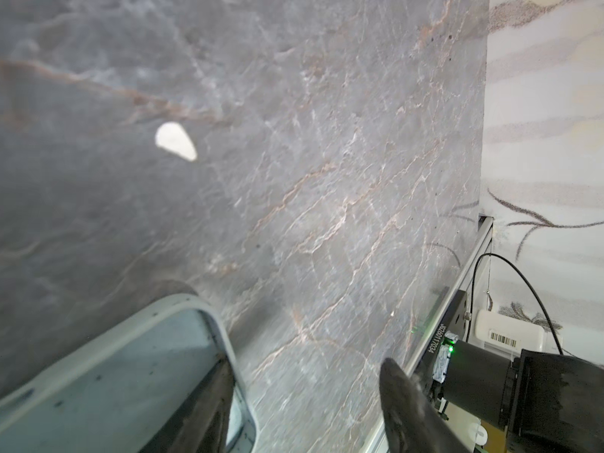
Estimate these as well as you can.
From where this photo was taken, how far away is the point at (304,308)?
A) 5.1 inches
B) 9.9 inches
A) 5.1 inches
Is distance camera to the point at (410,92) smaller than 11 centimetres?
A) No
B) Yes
A) No
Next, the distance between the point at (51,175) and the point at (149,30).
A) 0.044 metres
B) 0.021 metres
A) 0.044 metres
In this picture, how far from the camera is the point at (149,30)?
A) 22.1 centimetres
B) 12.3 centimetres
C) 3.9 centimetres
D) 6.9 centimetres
D) 6.9 centimetres
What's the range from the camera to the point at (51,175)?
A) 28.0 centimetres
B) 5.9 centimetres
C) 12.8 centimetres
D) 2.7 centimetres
B) 5.9 centimetres
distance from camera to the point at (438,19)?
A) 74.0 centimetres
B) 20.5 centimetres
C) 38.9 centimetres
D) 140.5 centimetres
B) 20.5 centimetres
